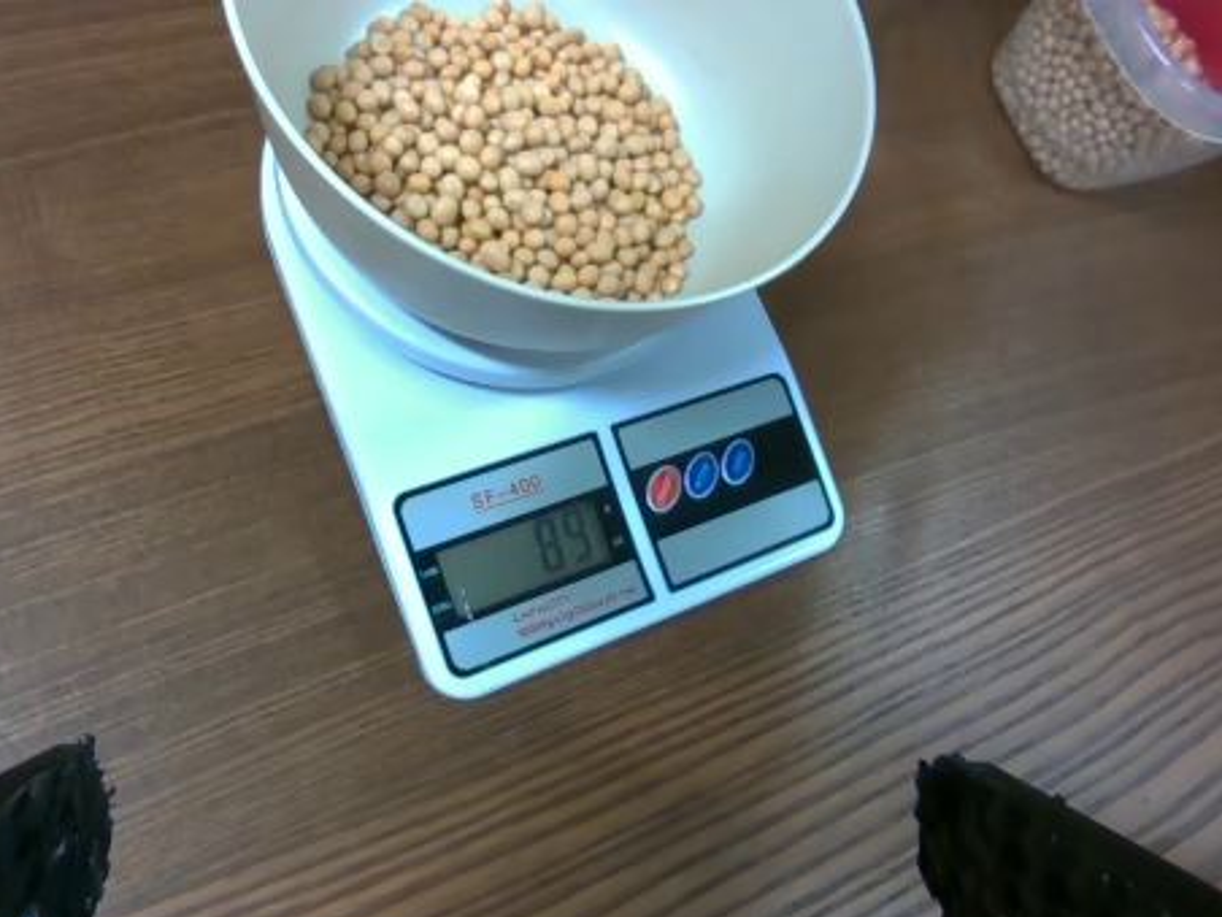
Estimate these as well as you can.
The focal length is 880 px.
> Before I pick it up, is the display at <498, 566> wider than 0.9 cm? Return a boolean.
True
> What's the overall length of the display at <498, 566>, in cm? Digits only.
4.9
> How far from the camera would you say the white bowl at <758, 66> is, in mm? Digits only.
263
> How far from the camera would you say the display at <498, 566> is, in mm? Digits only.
255
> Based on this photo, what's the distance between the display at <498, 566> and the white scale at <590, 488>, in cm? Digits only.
3.8
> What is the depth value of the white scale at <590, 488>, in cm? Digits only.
26.7
